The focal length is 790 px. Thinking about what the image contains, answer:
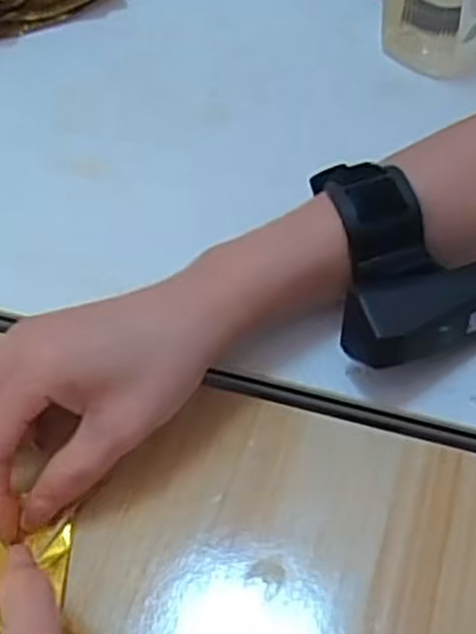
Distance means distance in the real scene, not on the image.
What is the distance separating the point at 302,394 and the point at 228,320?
0.057m

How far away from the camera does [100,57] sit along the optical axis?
1.667 ft

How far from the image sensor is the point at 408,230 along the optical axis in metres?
0.348

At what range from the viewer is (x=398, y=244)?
1.142 ft

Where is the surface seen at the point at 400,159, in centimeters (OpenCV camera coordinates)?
(7.7, -7.4, 36.3)

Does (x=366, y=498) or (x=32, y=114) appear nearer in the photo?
(x=366, y=498)

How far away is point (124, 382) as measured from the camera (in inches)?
12.20

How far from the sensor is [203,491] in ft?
1.109

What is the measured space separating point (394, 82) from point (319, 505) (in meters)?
0.278

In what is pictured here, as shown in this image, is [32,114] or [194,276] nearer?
[194,276]

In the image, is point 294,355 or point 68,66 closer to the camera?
point 294,355

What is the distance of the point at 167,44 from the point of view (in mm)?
512

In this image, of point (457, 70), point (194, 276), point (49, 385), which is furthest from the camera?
point (457, 70)

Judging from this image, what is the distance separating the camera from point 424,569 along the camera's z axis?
313 mm

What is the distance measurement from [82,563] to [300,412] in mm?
110

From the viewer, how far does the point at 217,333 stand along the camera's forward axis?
1.070 feet

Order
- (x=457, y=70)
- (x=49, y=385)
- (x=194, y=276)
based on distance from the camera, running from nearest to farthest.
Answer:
(x=49, y=385)
(x=194, y=276)
(x=457, y=70)

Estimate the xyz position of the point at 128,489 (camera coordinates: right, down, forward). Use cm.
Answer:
(-4.6, 7.3, 34.3)

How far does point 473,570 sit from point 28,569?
16.7 centimetres

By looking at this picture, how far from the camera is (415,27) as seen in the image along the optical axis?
1.665ft

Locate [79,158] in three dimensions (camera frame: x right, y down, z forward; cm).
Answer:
(-9.1, -9.2, 46.2)
